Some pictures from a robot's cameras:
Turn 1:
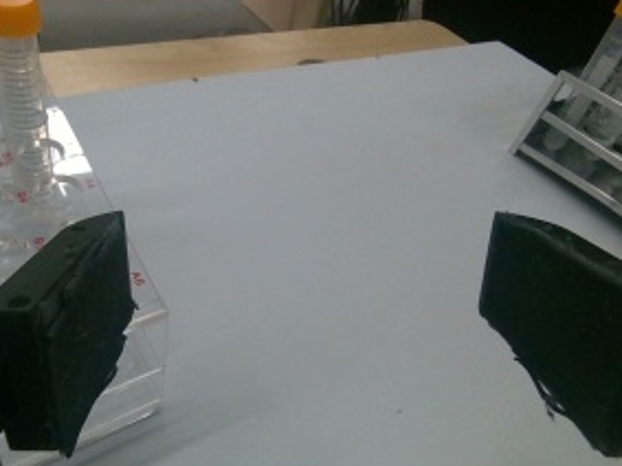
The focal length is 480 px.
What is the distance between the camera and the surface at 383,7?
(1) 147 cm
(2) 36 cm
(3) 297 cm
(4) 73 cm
(1)
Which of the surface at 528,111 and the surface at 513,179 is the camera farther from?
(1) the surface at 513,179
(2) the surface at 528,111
(2)
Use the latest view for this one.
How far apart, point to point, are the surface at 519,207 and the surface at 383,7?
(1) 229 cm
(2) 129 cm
(2)
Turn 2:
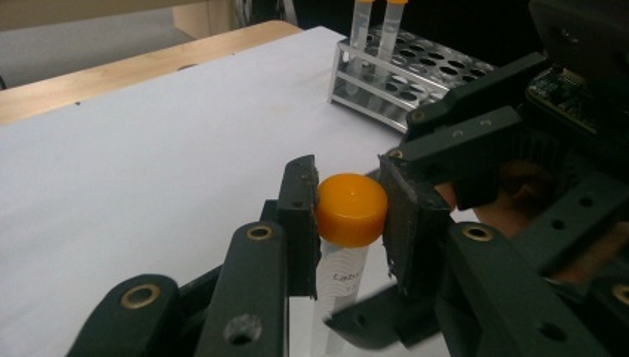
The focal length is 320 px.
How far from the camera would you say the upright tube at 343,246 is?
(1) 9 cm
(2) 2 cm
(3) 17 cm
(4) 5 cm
(1)
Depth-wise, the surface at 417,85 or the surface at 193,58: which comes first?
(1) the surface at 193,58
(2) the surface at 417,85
(2)
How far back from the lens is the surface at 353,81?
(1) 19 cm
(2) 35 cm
(2)
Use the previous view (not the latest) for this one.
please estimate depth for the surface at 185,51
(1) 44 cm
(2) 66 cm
(1)
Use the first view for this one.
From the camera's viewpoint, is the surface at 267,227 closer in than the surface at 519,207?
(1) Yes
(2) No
(1)
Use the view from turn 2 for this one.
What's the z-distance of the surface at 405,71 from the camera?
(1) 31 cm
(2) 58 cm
(1)
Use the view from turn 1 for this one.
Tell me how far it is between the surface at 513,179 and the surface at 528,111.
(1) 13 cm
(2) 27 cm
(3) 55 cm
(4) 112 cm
(1)
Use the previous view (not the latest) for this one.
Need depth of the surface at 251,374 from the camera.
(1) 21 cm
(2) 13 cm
(1)
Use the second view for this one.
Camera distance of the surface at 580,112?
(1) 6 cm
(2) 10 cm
(2)
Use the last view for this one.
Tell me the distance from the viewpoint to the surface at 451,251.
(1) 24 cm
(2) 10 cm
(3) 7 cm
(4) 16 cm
(3)
